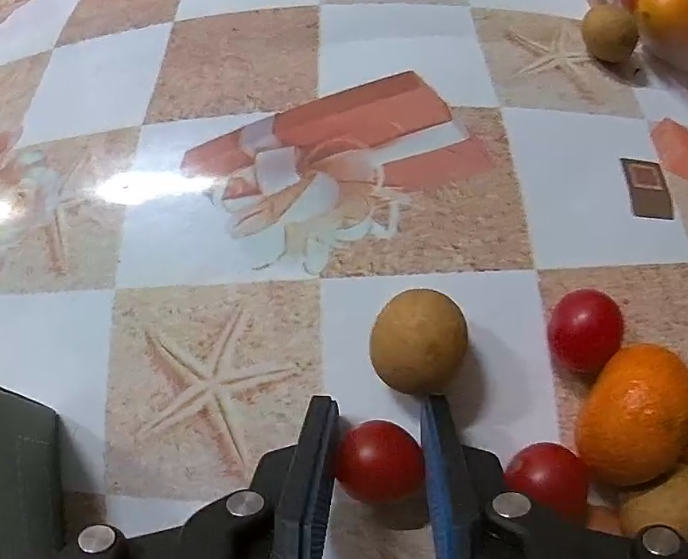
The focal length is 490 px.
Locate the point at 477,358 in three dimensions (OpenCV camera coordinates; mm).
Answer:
(38, 22, 135)

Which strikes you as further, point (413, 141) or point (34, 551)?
point (413, 141)

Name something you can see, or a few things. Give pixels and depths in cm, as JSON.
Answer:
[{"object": "small round red tomato", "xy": [377, 462], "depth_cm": 10.7}, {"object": "checkered starfish-print tablecloth", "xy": [248, 59], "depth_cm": 17.9}]

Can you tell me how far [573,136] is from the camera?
0.162m

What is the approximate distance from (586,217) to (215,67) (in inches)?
5.91

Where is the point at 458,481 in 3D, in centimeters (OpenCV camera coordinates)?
(2.1, 3.8, 8.5)

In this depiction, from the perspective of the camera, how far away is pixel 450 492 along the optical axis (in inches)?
3.23

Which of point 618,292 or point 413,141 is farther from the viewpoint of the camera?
point 413,141

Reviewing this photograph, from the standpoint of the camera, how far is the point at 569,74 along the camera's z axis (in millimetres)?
175

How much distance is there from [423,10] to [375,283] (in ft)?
0.421

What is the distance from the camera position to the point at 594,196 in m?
0.153

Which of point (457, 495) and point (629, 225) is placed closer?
point (457, 495)

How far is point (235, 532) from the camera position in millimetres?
72

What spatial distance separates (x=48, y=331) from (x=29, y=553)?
2.83 inches

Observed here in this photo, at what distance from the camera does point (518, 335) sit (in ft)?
0.447

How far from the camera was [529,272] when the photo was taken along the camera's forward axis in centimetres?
14.4

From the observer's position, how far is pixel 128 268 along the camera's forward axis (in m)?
0.147
